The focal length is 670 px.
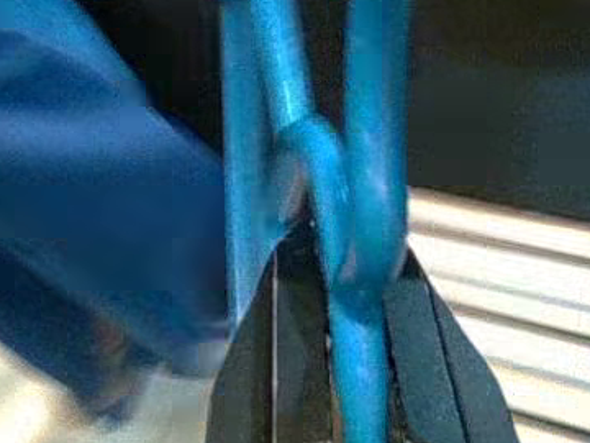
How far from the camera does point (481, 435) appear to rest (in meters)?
0.072

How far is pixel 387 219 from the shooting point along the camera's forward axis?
0.076 m

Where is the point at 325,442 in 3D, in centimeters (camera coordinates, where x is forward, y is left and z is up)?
(7.1, -0.3, -2.2)

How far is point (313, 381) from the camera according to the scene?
7.4 cm

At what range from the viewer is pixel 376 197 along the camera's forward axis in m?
0.076

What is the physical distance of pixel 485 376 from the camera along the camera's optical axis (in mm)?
77

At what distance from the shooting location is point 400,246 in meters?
0.078

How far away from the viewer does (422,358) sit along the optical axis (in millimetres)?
76

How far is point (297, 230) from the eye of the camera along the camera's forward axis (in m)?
0.087

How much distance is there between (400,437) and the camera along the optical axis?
0.071m
